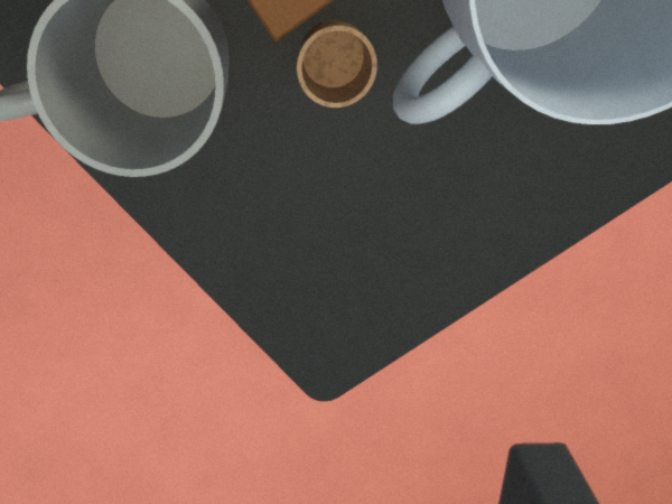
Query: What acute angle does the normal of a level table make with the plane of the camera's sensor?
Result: 65 deg
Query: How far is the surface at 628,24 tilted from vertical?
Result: 6 deg
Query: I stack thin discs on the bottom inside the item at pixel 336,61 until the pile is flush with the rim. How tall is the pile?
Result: 2.8cm
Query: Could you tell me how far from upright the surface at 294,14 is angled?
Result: 90 deg
